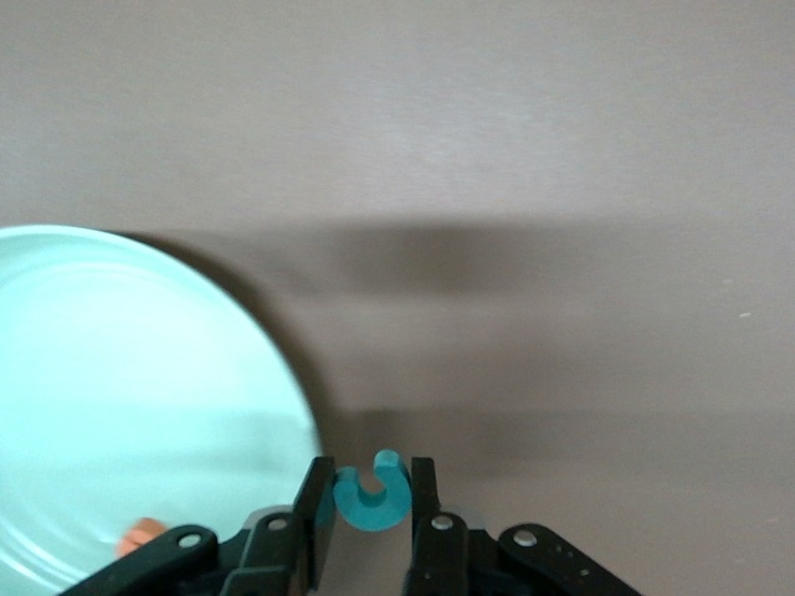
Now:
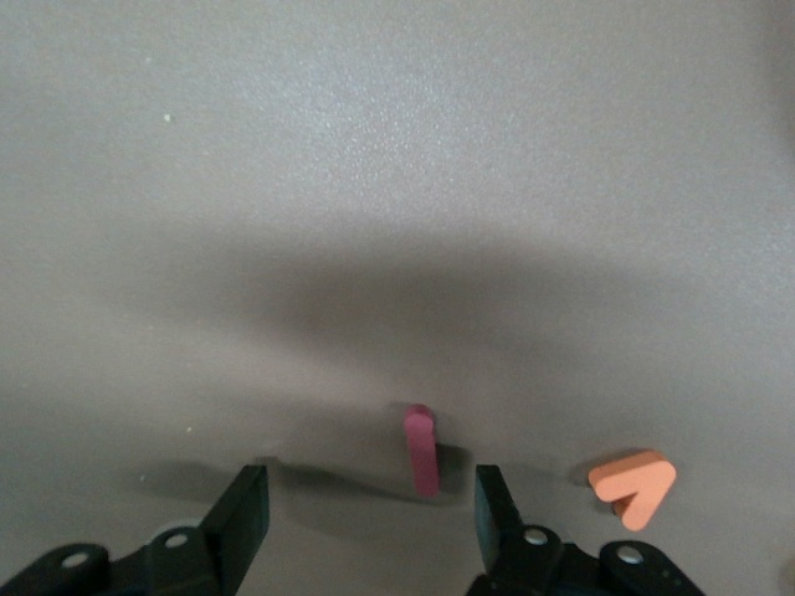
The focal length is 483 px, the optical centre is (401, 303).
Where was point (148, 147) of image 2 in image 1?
[730, 337]
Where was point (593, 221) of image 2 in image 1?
out of view
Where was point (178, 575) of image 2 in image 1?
on the gripper
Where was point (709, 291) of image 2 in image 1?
out of view
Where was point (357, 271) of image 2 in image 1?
out of view
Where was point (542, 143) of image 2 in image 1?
out of view
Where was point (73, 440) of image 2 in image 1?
[682, 547]
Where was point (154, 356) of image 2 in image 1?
[742, 477]
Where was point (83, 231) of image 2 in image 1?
[685, 404]
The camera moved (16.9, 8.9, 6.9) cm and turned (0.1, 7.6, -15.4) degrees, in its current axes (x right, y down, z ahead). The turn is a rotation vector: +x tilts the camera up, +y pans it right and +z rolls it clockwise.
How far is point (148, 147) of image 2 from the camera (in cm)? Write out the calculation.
Same point in image 1: (730, 337)
Lens distortion: small
With the camera's turn undone = (730, 337) rotated by (-0.1, -7.6, 15.4) degrees = (625, 407)
Parallax in x = 625 - 148 = 477 px
Pixels from centre = 625 - 401 = 224 px
Depth = (focal length * move right - pixels from centre * move ahead) / parallax = (483 * 16.9 - 224 * 6.9) / 477 = (8162.7 - 1545.6) / 477 = 6617.1 / 477 = 13.9 cm
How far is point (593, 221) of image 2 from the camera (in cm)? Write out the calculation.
Same point in image 1: out of view, so can't triangulate
Depth by eye ~ 14.1 cm
